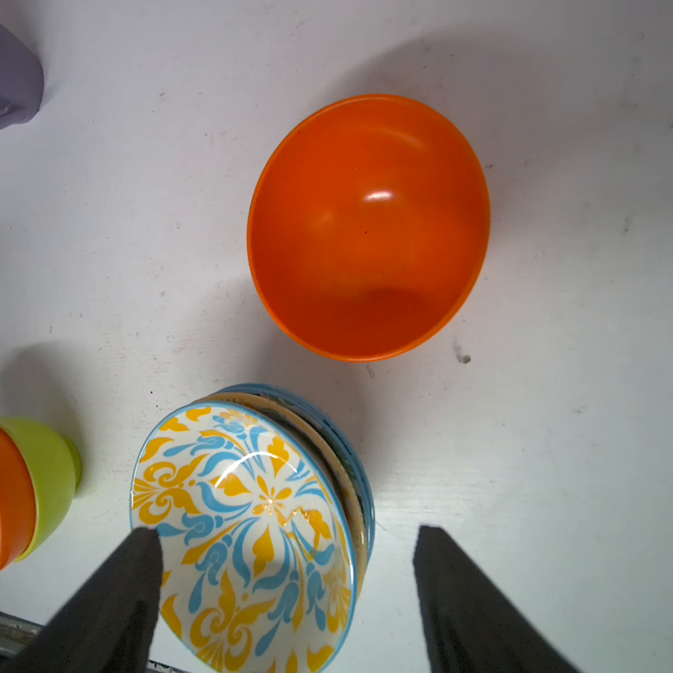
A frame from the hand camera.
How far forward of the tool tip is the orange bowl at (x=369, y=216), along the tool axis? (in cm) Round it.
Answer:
Close to 16 centimeters.
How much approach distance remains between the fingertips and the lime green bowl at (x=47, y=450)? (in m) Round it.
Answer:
Approximately 0.17 meters.
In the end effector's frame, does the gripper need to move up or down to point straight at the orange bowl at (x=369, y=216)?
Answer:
In the gripper's frame, pointing straight at the orange bowl at (x=369, y=216) requires the gripper to move up.
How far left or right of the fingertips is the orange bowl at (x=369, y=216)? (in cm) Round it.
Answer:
Should be 5 centimeters to the right.
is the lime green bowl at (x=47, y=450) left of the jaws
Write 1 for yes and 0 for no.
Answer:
1
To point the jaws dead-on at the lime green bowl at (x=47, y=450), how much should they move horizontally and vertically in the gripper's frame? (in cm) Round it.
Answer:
Move the gripper 19 centimeters to the left and 13 centimeters down.
